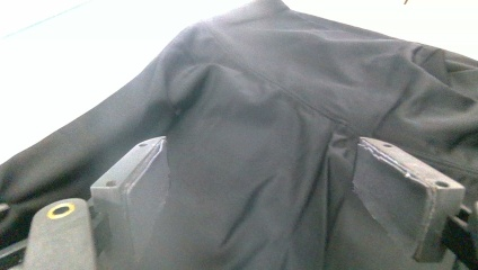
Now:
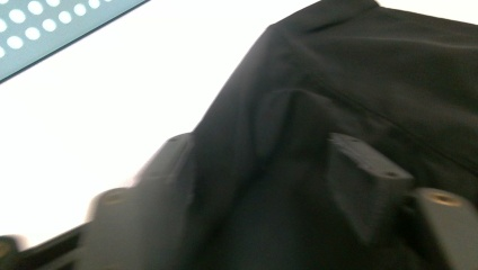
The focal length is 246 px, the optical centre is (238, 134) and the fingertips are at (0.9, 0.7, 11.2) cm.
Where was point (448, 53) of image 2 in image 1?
[332, 42]
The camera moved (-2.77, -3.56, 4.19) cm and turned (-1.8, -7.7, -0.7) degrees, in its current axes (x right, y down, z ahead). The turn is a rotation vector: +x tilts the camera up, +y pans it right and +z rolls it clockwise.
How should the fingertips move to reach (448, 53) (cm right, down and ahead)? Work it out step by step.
Match in image 1: (332, 42)
Lens distortion: small
Corrected for the turn = (332, 42) rotated by (1.8, 7.7, 0.7) degrees = (375, 28)
Shift in x = 375 - 448 = -73 px
Pixels from centre = 375 - 238 = 137 px
Depth = (focal length * move right - pixels from centre * move ahead) / shift = (246 * (-2.77) - 137 * 4.19) / (-73) = (-681.42 - 574.03) / (-73) = -1255.45 / (-73) = 17.2 cm
Right of the camera ≈ 14.8 cm
Down from the camera ≈ -5.8 cm
Offset = (right, down, depth) - fingertips = (14.8, -5.8, 17.2) - (0.9, 0.7, 11.2) = (13.9, -6.5, 6.0) cm
Is that point where the fingertips would close? no
